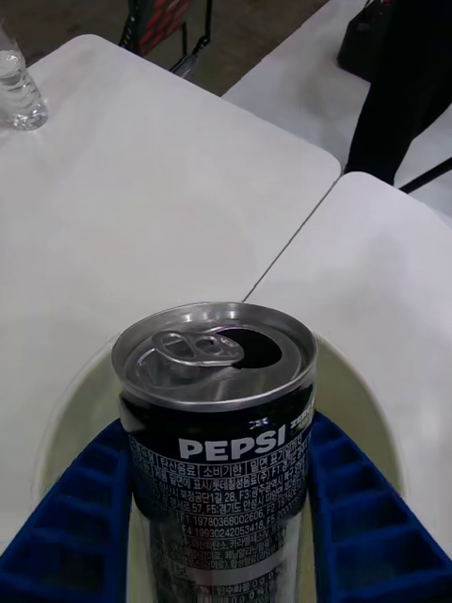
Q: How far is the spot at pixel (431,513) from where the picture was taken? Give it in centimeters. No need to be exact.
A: It's roughly 40 cm from the lens.
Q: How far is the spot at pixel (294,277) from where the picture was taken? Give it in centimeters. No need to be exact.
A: It's roughly 52 cm from the lens.
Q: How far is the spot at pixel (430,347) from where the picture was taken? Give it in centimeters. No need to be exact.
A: It's roughly 48 cm from the lens.
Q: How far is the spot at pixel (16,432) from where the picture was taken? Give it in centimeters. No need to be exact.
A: It's roughly 42 cm from the lens.
